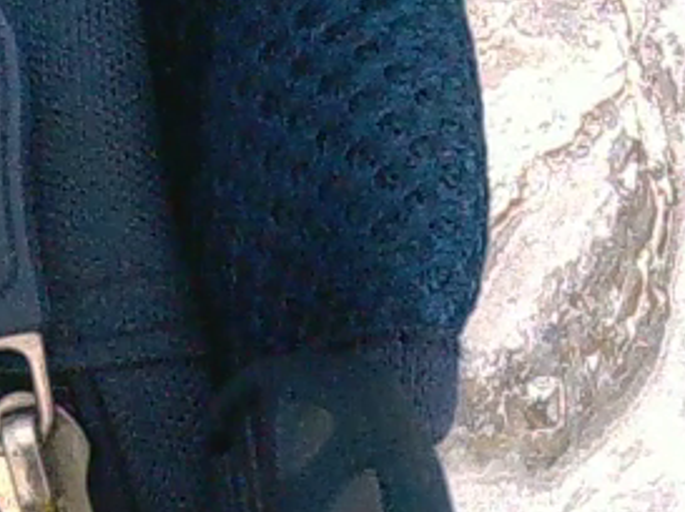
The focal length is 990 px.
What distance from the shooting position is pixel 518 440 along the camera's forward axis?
0.846 ft

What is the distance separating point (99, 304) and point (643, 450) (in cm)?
23.6

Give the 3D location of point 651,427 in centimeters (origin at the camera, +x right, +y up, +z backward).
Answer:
(9.1, -5.1, -29.5)

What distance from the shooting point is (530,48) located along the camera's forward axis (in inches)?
10.65

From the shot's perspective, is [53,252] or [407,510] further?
[53,252]

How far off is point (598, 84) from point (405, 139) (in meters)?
0.221

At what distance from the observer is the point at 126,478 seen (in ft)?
0.297

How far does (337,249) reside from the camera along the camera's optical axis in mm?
80

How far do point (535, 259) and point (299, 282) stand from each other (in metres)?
0.192

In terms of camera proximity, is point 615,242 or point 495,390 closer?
point 495,390

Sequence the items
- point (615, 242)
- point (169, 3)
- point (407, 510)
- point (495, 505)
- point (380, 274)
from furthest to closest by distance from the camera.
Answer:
point (615, 242)
point (495, 505)
point (169, 3)
point (380, 274)
point (407, 510)

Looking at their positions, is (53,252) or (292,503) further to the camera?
(53,252)

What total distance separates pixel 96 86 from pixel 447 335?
42 millimetres

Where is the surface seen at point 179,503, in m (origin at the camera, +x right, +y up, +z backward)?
(-0.016, -0.024, -0.091)

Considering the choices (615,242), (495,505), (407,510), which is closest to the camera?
(407,510)

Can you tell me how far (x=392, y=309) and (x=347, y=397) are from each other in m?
0.019

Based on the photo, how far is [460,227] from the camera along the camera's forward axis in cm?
8.1

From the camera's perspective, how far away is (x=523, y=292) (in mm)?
263

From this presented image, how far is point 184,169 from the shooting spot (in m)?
0.096

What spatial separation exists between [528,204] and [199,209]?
184 millimetres

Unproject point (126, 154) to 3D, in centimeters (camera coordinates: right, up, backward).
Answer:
(-2.1, 1.0, -9.5)

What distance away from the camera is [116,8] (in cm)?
9.7

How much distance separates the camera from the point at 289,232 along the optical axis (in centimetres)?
8.3
